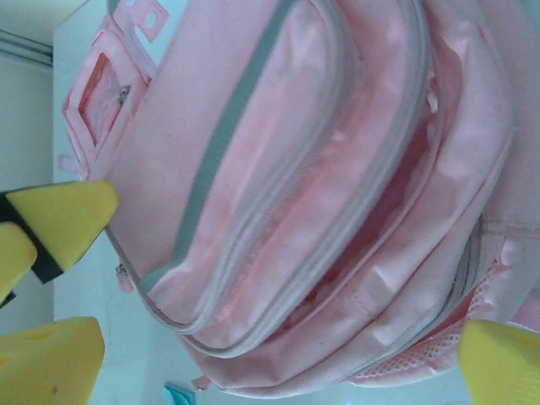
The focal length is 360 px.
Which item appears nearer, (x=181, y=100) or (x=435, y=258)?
(x=435, y=258)

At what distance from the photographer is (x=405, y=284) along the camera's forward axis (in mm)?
163

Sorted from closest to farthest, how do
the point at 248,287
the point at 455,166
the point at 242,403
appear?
the point at 455,166, the point at 248,287, the point at 242,403

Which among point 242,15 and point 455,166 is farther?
point 242,15

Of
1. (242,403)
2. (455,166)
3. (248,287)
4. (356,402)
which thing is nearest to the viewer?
(455,166)

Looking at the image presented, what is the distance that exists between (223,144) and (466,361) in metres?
0.15

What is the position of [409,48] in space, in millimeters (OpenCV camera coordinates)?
(56, -62, 143)

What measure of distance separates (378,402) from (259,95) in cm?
23.2

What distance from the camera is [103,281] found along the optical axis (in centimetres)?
52.4

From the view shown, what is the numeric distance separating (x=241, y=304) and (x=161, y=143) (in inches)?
4.60

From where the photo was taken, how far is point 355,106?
0.16m

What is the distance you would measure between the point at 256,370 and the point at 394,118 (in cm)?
16.5

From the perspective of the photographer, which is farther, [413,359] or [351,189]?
[413,359]

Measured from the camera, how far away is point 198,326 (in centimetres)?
21.3

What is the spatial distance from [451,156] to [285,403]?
0.27m

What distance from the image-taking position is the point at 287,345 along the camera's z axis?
0.674ft

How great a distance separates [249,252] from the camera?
0.624ft

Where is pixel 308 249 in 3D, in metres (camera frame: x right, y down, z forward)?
(0.018, 0.022, 0.170)

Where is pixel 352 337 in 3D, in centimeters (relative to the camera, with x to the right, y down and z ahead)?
(4.3, 7.1, 18.5)

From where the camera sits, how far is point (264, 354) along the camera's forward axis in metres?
0.21

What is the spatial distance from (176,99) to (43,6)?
0.54 m

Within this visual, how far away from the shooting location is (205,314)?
209mm

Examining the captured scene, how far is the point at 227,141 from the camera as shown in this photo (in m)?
0.19
